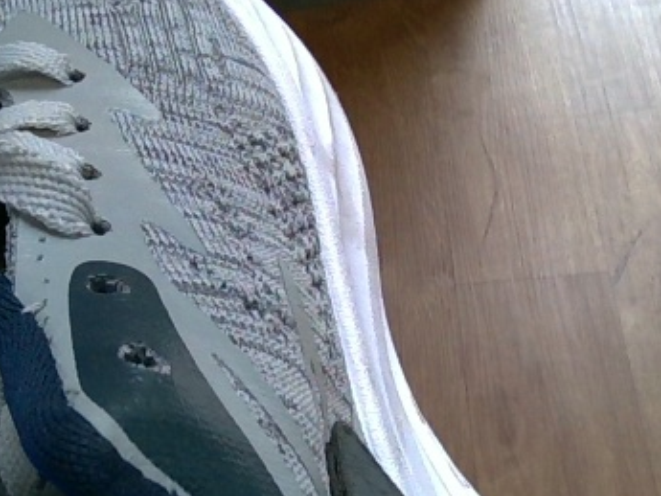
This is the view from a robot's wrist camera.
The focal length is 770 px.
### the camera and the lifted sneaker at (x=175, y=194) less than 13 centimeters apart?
Yes

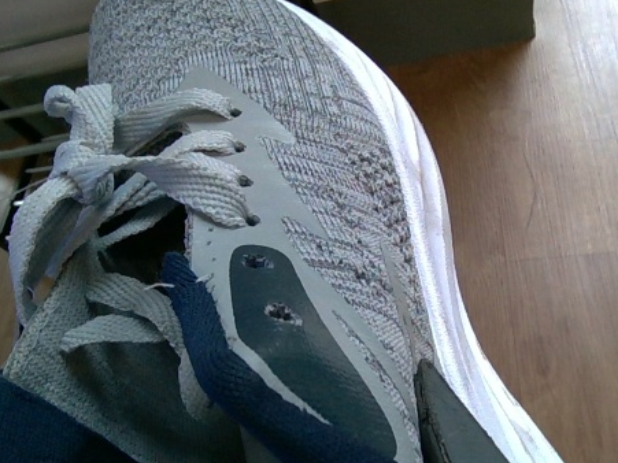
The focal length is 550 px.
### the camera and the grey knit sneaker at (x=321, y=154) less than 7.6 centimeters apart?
No

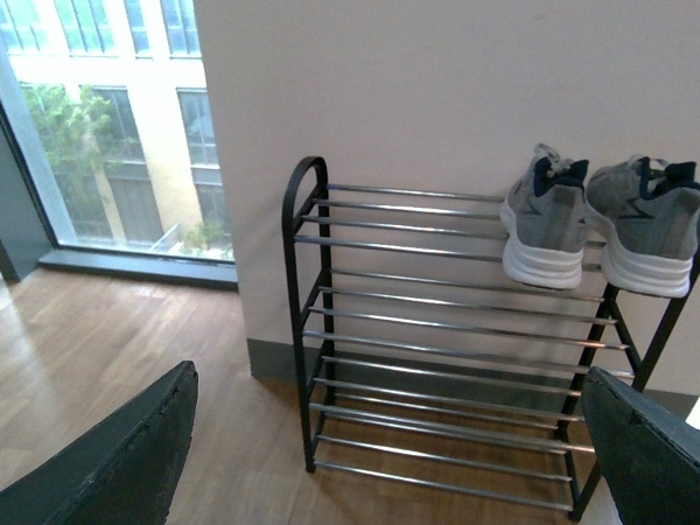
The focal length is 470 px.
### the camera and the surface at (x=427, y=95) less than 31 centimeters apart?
No

